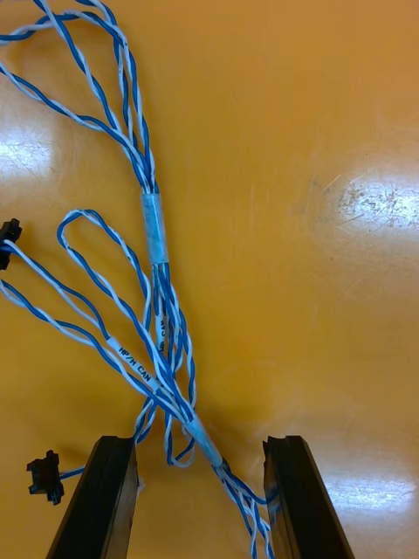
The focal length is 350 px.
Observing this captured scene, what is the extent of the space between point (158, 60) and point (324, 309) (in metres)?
0.089

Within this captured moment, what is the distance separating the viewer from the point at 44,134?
9.6cm

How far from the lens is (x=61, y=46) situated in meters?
0.093

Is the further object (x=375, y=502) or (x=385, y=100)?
(x=375, y=502)

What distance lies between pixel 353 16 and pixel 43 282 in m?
0.118

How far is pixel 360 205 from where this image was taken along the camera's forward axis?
105mm

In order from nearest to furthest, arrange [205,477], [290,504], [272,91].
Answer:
1. [290,504]
2. [272,91]
3. [205,477]

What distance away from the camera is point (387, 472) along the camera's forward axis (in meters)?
0.123

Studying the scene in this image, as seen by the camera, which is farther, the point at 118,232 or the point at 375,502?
the point at 375,502

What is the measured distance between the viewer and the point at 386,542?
129 mm

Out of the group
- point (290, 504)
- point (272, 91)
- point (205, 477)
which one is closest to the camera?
point (290, 504)

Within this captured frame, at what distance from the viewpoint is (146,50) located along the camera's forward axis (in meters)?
0.094

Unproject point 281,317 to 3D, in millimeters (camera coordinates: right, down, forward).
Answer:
(25, 12, 110)

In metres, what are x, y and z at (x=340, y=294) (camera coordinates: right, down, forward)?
(0.045, 0.005, 0.110)

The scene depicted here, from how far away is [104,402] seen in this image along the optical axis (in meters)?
0.112

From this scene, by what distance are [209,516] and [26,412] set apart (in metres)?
0.074

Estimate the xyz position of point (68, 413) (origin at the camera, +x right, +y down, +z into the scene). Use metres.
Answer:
(-0.044, 0.044, 0.112)

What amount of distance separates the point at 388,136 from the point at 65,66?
0.095 meters

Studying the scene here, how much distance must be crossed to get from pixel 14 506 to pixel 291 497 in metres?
0.097

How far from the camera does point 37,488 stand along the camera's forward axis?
0.100 meters

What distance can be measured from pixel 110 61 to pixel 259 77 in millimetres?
42

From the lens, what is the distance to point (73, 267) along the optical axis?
0.339 feet

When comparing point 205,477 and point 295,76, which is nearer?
point 295,76
